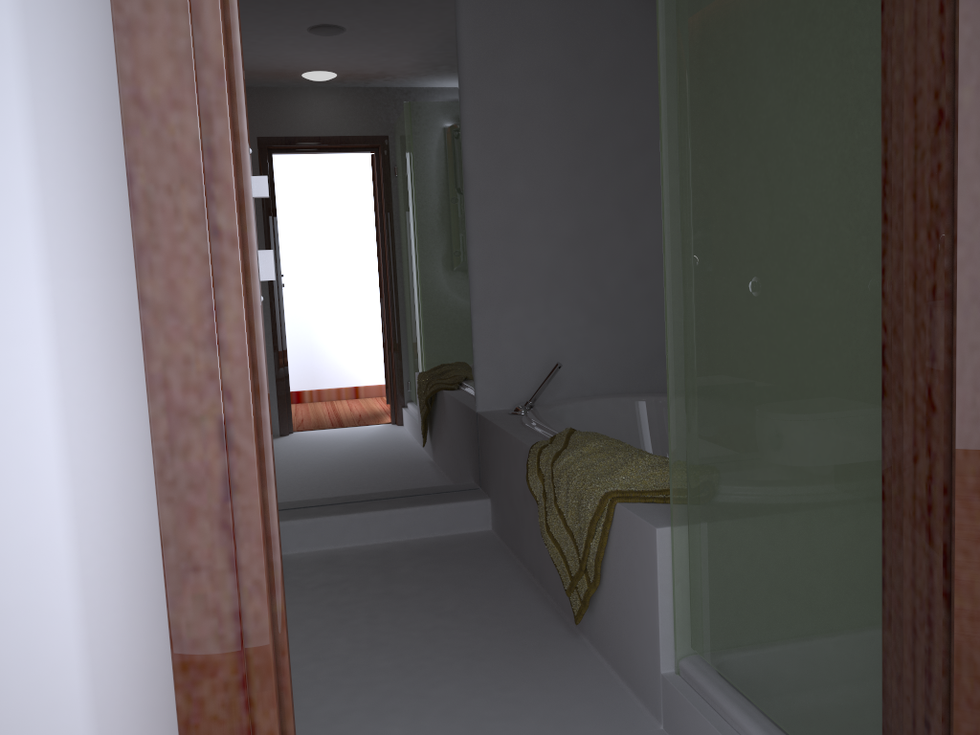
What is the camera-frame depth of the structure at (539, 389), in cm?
341.3
